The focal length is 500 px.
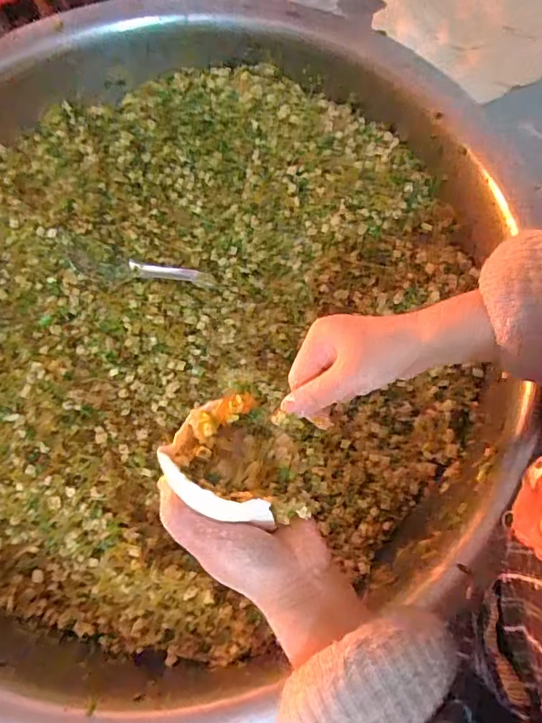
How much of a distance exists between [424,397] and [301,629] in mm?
304

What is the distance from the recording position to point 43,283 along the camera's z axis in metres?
0.565

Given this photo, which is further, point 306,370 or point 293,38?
point 293,38

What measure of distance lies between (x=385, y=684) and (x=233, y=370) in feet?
1.314

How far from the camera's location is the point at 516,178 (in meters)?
0.490

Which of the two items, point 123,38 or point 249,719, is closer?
point 249,719

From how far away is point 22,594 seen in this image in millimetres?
481

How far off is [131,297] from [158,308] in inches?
1.25

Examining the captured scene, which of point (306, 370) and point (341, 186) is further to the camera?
point (341, 186)

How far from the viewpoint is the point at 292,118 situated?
1.944 feet

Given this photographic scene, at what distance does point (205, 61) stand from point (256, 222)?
0.689ft

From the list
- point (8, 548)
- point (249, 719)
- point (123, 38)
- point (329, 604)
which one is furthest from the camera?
point (123, 38)

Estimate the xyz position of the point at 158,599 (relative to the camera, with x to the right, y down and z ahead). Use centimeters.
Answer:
(-9.9, 20.7, 44.0)

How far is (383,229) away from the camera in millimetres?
569

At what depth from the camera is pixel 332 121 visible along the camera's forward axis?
601 millimetres

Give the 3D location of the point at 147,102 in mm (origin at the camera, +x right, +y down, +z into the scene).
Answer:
(-158, -332, 646)

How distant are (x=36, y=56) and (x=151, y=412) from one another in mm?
450

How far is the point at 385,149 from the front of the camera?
1.928 ft

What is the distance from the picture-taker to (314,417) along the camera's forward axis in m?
0.388

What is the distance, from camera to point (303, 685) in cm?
26.8

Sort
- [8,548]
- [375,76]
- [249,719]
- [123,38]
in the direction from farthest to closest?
[123,38] → [375,76] → [8,548] → [249,719]

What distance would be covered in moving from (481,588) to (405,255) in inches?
13.16

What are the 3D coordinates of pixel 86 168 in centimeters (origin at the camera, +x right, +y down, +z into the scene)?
(-23.2, -24.3, 63.5)
